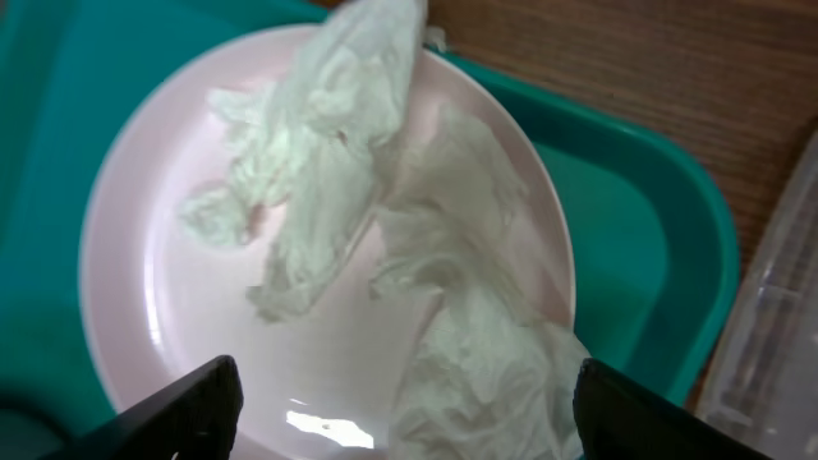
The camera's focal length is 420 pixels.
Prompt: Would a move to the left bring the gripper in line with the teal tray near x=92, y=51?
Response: yes

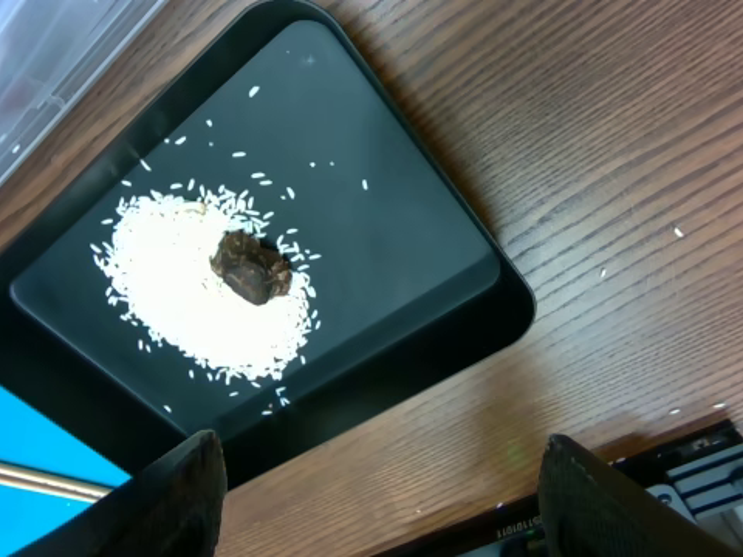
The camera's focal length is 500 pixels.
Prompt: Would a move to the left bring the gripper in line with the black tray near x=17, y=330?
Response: yes

